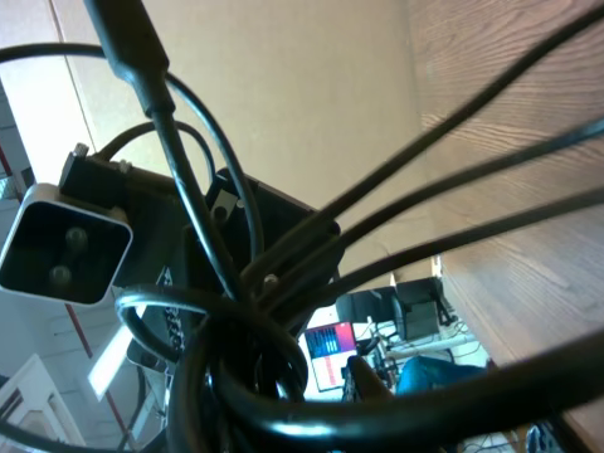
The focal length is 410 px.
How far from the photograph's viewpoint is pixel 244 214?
188 millimetres

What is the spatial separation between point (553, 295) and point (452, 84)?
33.0 cm

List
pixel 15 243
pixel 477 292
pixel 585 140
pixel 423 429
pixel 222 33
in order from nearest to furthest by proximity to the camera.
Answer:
pixel 423 429 → pixel 15 243 → pixel 585 140 → pixel 477 292 → pixel 222 33

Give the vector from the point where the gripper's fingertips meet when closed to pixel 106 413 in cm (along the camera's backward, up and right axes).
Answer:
(-364.1, -168.6, -180.0)

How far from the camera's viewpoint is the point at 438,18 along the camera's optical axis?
601 mm

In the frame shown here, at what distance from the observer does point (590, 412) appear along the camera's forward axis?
17.01 inches

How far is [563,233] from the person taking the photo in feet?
1.351

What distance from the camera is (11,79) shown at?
2.775ft

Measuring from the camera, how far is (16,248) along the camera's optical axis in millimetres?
160

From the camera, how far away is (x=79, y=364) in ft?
12.047

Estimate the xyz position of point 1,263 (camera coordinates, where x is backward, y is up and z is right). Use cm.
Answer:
(-16.0, -1.5, -11.8)

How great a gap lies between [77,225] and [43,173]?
0.873 metres

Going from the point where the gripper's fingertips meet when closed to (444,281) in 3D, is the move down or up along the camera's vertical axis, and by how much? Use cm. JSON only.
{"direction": "down", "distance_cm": 8.1}

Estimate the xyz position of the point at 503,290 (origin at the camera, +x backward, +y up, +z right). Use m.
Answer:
(-0.581, -0.091, 0.289)

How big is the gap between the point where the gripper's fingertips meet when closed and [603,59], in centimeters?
36.2

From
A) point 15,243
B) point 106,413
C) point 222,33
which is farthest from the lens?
point 106,413

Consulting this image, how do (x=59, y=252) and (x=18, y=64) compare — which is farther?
(x=18, y=64)

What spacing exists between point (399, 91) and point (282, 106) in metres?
0.242

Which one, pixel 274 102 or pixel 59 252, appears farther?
pixel 274 102

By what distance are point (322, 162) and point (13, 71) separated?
2.212ft

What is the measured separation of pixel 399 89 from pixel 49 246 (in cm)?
78.6

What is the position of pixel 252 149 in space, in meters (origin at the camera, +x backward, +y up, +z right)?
(-0.868, 0.164, -0.105)

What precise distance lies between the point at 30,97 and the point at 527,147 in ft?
3.067

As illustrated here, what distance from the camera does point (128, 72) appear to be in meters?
0.111

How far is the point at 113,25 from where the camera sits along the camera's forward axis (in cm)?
11.1

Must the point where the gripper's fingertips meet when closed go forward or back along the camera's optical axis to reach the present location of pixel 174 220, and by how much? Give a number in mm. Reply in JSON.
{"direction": "forward", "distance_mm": 103}

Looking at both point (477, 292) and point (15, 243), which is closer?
point (15, 243)
